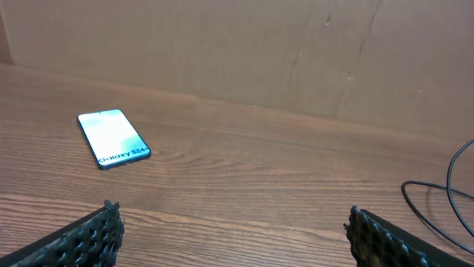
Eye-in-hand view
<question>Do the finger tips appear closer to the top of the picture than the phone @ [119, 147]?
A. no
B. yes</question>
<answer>A</answer>
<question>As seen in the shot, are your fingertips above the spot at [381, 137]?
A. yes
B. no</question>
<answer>B</answer>
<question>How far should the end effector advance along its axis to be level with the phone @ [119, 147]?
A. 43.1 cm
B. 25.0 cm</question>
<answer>B</answer>
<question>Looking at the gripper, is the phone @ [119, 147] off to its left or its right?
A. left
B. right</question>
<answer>A</answer>
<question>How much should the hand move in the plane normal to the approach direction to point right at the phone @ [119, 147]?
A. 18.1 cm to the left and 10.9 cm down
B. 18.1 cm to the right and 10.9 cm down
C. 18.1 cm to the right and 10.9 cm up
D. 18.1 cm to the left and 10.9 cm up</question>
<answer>A</answer>
